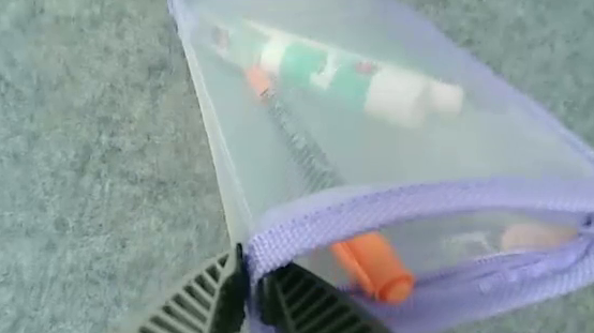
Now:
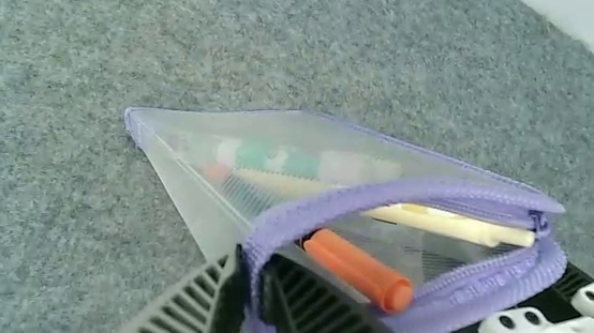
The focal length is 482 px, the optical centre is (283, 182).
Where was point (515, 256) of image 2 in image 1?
moved
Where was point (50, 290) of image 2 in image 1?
[92, 240]
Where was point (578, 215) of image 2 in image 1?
out of view
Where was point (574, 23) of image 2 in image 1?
out of view
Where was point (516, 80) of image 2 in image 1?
out of view
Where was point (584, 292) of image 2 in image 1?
out of view
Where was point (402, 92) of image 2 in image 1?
out of view
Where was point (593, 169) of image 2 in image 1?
out of view
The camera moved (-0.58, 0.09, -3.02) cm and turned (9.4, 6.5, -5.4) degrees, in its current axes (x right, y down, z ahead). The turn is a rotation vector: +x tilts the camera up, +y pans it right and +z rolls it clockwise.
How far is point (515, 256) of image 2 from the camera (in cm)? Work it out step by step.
In image 1: it moved, so can't triangulate
Estimated depth: about 14.9 cm
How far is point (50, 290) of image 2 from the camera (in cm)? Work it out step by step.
In image 1: (92, 240)
Lens distortion: small
With the camera's turn undone = (92, 240) rotated by (-9.4, -6.5, 5.4) degrees = (9, 305)
Disparity in x = 9 - 50 = -41 px
Pixels from centre = 9 - 283 = -274 px
Depth = (focal length * move right - pixels from centre * move ahead) / disparity = (482 * (-0.58) - (-274) * (-3.02)) / (-41) = (-279.56 - 827.48) / (-41) = -1107.04 / (-41) = 27.0 cm
